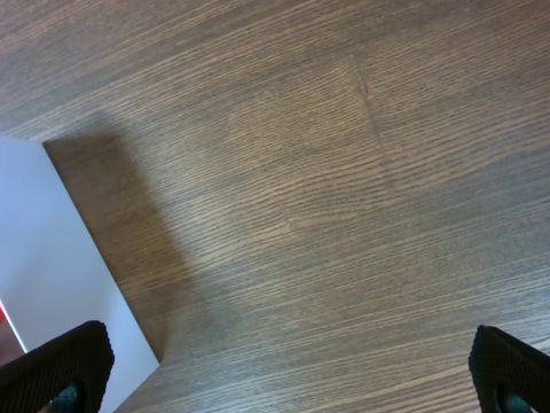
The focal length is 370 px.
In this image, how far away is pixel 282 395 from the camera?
26.4 cm

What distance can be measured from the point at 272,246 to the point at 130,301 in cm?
11.5

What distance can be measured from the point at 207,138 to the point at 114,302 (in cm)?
13.6

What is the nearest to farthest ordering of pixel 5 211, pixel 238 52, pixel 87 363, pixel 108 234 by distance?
pixel 87 363 < pixel 5 211 < pixel 238 52 < pixel 108 234

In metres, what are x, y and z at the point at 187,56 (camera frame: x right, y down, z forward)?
(-0.062, -0.106, 0.265)

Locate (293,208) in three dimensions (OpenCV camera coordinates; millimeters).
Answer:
(13, 1, 257)

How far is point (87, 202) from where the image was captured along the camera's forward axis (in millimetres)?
281

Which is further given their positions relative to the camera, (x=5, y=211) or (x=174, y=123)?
(x=174, y=123)

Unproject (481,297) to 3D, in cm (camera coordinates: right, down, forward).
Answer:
(13.7, 6.1, 24.0)

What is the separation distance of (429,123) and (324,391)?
198 millimetres

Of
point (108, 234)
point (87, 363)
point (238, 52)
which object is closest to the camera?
point (87, 363)

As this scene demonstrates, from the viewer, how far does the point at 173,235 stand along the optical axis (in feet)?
0.892

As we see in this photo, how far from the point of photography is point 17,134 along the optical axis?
0.288 metres

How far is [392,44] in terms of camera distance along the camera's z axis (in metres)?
0.242

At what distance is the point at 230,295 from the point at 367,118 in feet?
0.509

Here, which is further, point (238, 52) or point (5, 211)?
point (238, 52)

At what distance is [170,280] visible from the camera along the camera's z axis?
10.78 inches

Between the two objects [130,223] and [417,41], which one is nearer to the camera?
[417,41]

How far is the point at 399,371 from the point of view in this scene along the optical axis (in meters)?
0.251

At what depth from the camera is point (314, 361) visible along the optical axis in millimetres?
260

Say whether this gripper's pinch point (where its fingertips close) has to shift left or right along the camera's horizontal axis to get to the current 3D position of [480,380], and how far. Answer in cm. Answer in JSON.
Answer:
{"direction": "right", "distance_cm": 4.7}

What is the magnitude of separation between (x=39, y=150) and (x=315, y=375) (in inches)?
10.16

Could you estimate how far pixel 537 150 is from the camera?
0.757ft

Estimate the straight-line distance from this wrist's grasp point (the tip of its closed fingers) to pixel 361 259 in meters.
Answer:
0.166

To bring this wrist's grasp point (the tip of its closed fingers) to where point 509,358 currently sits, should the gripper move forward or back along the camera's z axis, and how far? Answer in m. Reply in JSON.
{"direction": "back", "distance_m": 0.018}

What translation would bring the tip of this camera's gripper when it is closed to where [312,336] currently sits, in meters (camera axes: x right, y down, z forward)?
(0.023, 0.056, 0.164)

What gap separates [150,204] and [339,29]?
7.09 inches
